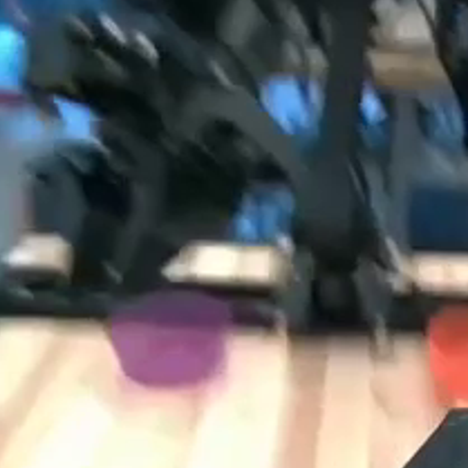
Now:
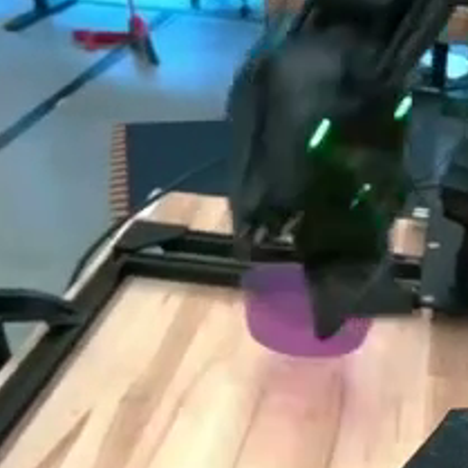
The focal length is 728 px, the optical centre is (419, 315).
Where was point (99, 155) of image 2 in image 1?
[1, 213]
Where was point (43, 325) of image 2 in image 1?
out of view
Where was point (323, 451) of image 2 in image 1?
[175, 460]
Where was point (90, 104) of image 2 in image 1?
out of view
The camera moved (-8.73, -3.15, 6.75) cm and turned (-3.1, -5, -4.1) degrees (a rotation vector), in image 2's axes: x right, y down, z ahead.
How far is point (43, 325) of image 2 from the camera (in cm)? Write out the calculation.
Same point in image 1: out of view, so can't triangulate
Estimated depth ≈ 66.9 cm
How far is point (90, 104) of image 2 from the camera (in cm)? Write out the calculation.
Same point in image 1: out of view, so can't triangulate
Estimated depth ≈ 350.2 cm
